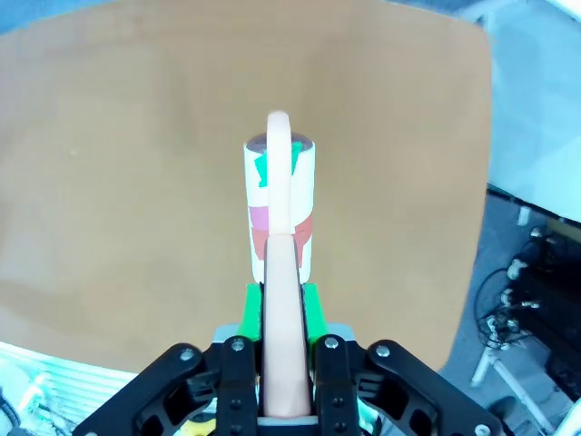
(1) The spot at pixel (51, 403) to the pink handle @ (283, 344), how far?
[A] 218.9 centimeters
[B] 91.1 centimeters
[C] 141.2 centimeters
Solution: B
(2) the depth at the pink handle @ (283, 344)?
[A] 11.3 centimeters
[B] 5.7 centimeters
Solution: A
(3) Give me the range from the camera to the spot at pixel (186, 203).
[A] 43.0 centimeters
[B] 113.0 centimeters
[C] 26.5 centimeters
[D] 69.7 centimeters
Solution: A
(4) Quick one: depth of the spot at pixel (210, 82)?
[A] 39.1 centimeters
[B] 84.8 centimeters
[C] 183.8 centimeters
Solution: A
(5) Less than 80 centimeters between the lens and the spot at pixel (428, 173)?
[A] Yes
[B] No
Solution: A
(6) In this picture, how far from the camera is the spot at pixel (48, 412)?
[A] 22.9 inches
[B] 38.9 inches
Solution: A
